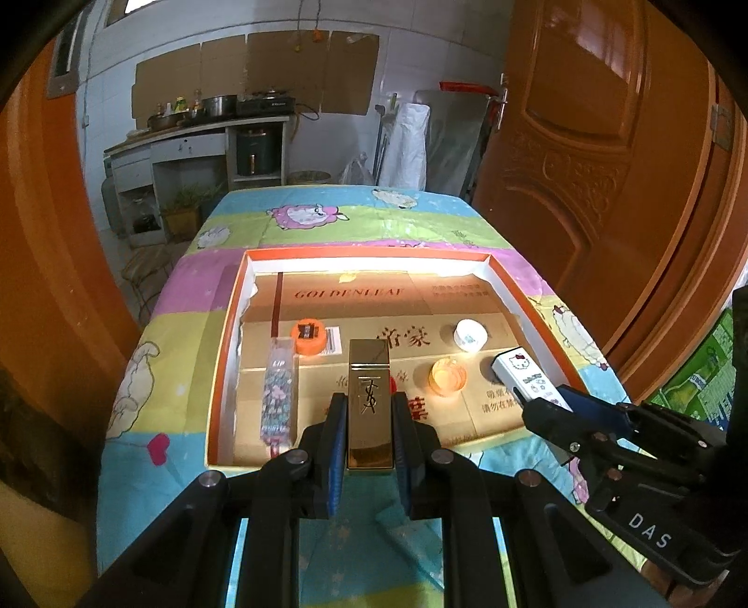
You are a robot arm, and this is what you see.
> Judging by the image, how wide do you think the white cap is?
Around 3.2 cm, I'd say.
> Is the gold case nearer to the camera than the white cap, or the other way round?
It's the gold case.
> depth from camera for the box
The box sits about 28.8 cm away.
